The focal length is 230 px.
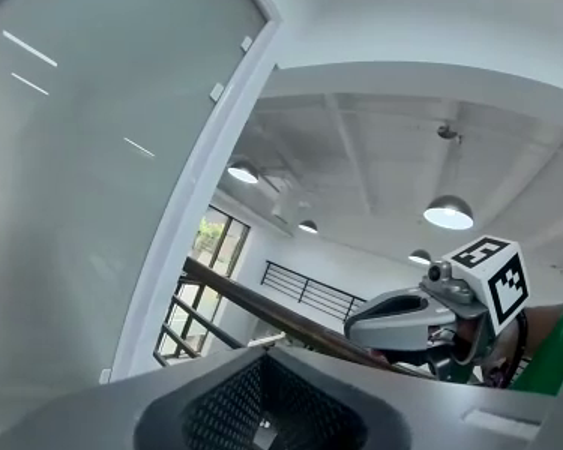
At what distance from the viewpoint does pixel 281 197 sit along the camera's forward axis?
4329 mm

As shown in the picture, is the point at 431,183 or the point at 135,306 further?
the point at 431,183

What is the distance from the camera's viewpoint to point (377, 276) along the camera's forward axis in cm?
603.9

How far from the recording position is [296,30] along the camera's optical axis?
1176 millimetres

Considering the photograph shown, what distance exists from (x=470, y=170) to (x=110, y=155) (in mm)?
4675

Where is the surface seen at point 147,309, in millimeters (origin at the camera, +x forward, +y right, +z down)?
(838, -568, 360)

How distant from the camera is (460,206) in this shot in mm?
1929

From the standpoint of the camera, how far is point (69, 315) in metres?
0.600

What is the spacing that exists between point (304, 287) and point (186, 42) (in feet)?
21.341

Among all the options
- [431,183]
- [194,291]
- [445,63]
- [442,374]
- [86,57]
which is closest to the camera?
[442,374]

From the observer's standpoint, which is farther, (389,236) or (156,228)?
(389,236)

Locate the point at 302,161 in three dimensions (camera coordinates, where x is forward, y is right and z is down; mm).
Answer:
(4863, 461, -1388)

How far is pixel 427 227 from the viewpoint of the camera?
5.494 metres

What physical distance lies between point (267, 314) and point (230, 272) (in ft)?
19.629

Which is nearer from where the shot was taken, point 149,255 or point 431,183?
point 149,255

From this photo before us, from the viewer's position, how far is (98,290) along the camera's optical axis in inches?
27.11

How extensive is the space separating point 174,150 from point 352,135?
3.311 metres

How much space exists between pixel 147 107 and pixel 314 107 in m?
2.896

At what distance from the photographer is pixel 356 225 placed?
631.5 cm

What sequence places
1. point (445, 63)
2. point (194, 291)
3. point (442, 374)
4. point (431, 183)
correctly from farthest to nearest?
point (194, 291) → point (431, 183) → point (445, 63) → point (442, 374)

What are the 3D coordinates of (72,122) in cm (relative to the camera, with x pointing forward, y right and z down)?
(51.1, -63.4, -32.9)

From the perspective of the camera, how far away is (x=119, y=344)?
2.546 ft

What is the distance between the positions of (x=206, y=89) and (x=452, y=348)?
1.117m
